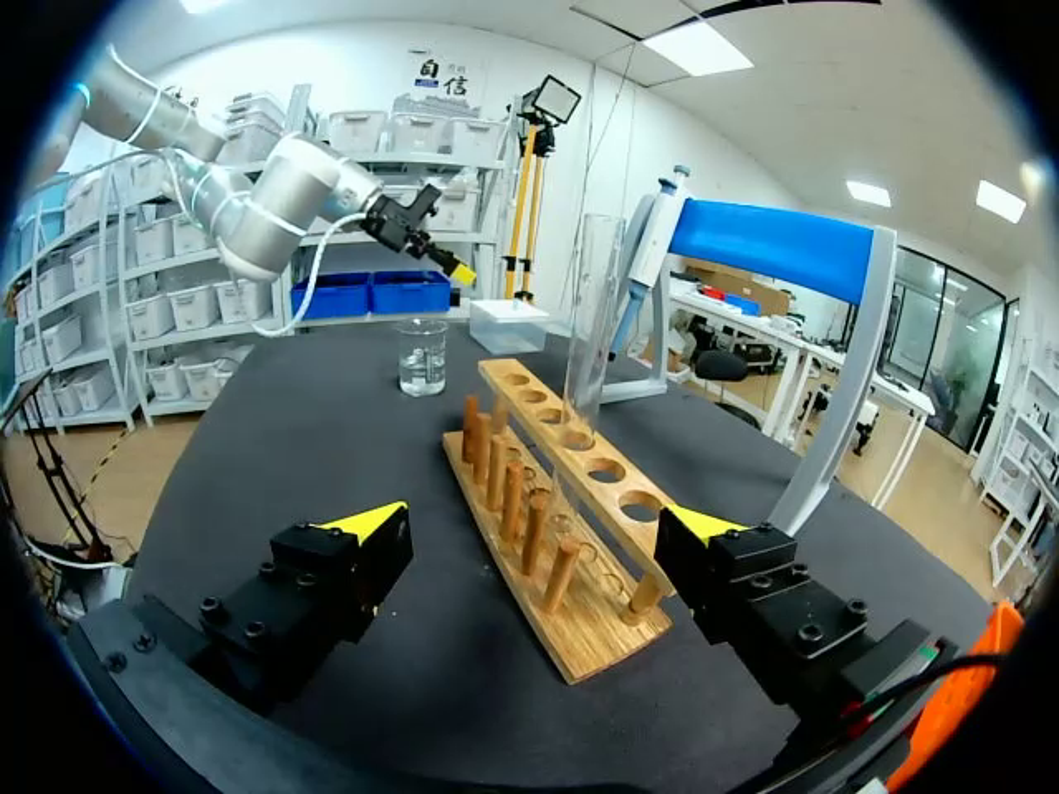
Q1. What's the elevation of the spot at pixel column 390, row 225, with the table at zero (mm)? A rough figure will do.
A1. About 205 mm

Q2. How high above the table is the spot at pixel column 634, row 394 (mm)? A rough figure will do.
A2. About 0 mm

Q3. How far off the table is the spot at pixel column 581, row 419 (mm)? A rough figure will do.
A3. About 100 mm

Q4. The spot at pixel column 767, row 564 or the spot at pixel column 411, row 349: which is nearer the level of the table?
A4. The spot at pixel column 411, row 349

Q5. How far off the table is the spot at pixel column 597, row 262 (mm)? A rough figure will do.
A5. About 186 mm

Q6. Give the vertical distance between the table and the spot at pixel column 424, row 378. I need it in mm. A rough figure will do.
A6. About 23 mm

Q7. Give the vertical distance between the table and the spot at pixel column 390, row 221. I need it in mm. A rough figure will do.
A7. About 211 mm

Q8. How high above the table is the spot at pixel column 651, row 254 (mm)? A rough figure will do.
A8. About 194 mm

